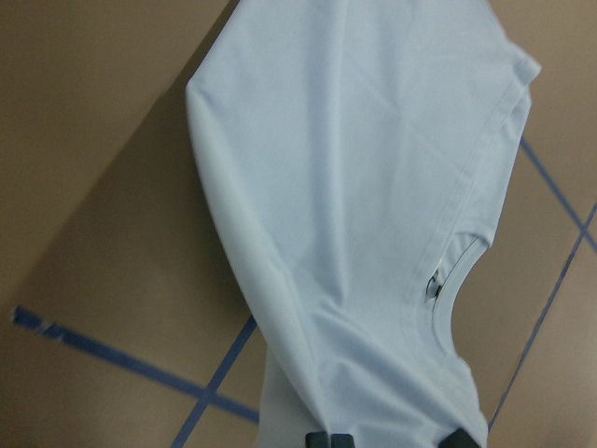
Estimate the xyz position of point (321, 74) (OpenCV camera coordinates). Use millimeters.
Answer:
(19, -128, 363)

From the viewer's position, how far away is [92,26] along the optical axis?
0.280m

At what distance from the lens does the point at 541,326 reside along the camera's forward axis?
59.5cm

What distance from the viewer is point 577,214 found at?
60.2cm

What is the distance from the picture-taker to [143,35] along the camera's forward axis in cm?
29.6

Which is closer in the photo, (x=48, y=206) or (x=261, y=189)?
(x=48, y=206)

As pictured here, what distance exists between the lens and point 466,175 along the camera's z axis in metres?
0.470

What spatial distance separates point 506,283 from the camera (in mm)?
542

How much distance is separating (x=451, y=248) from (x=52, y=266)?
0.379 meters

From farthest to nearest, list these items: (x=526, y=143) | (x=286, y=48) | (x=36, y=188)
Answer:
(x=526, y=143) → (x=286, y=48) → (x=36, y=188)

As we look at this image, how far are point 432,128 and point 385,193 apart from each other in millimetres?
87

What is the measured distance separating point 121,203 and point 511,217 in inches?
17.44

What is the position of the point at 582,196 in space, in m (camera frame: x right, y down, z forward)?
(0.394, -0.042, 0.601)

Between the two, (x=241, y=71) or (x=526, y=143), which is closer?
(x=241, y=71)

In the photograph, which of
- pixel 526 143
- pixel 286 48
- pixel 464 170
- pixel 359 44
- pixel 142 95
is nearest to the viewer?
pixel 142 95

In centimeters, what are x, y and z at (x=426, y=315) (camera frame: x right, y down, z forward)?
(13.8, 9.5, 46.8)

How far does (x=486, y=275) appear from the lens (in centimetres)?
52.0

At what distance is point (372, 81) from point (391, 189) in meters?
0.102

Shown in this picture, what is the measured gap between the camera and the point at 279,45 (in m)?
0.343

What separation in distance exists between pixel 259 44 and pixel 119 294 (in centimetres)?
21.5

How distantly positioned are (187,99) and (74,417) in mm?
241

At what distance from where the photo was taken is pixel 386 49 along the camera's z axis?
398 mm

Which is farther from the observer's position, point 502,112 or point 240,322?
point 502,112
